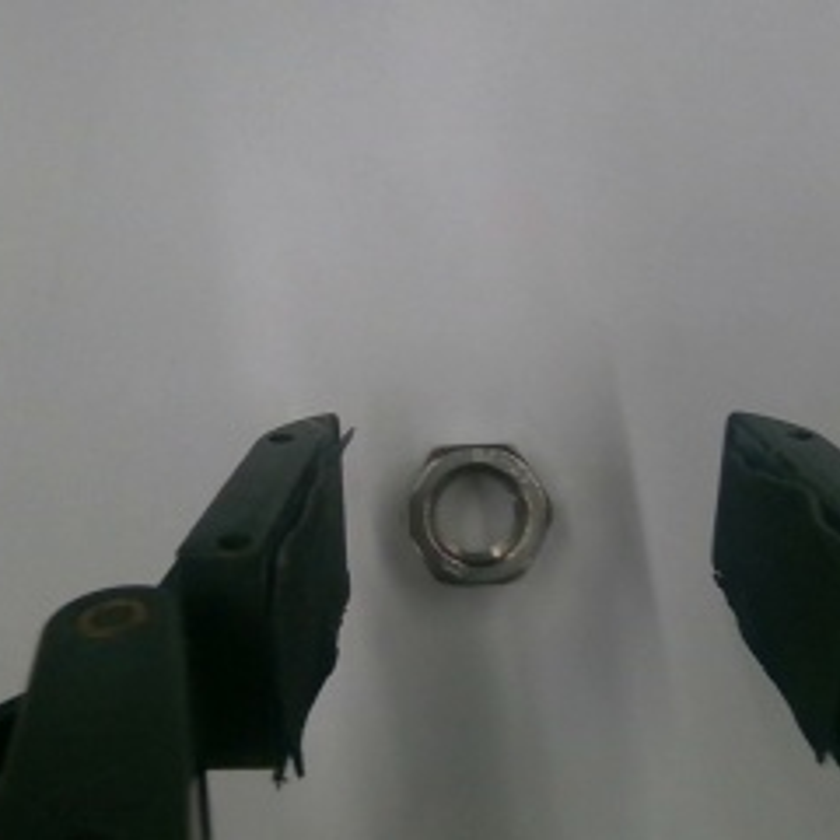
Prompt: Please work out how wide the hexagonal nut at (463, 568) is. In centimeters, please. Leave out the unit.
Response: 2.1

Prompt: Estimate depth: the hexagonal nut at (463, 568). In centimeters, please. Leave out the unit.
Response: 11.1

